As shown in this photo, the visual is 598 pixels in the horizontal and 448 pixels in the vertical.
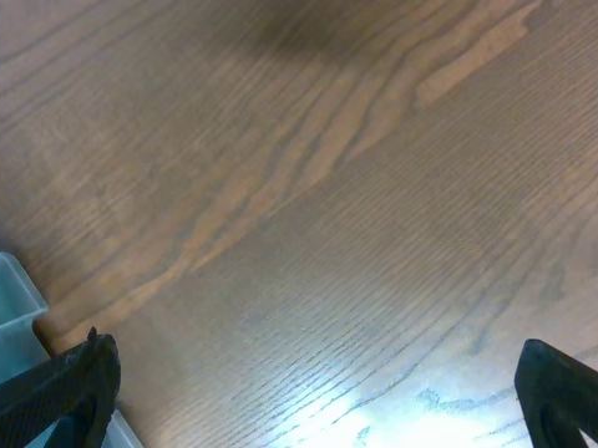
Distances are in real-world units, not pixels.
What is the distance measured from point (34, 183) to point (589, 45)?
45.9cm

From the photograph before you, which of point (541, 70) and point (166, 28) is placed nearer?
point (541, 70)

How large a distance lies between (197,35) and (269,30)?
6.0 cm

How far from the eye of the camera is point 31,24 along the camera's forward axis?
13.80 inches

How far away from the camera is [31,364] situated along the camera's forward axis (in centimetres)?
31.9

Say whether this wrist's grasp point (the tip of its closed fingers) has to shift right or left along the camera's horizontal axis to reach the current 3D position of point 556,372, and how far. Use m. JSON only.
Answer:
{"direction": "right", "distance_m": 0.047}

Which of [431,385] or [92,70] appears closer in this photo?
[431,385]

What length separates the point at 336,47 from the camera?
31.6 cm

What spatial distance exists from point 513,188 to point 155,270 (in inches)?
11.47

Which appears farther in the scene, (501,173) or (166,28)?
(166,28)

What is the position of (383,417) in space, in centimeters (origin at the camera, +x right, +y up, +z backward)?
(6.6, -15.2, -31.4)

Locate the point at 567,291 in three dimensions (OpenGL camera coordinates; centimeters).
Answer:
(20.3, -5.1, -29.5)

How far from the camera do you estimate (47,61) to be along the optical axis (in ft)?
1.145

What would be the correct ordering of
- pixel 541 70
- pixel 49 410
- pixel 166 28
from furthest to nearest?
pixel 166 28, pixel 541 70, pixel 49 410

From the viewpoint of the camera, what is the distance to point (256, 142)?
32.5 cm

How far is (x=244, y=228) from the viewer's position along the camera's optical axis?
32.7cm

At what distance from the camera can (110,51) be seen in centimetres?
34.1

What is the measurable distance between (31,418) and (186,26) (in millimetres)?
330

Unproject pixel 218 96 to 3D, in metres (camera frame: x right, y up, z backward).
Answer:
(-0.065, 0.103, -0.329)

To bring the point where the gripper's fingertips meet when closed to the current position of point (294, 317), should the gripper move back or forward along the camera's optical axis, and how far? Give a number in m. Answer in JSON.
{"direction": "forward", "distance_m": 0.228}

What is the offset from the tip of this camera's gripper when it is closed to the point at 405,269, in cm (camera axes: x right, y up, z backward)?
(7.9, -0.1, -21.6)

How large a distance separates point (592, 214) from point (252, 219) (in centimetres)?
26.0

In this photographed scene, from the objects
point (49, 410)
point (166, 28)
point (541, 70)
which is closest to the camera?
point (49, 410)

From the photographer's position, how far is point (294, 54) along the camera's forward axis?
32.1 centimetres

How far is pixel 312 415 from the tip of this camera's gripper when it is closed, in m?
0.255

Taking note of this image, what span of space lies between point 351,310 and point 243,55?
8.72 inches

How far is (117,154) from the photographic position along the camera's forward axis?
341 mm
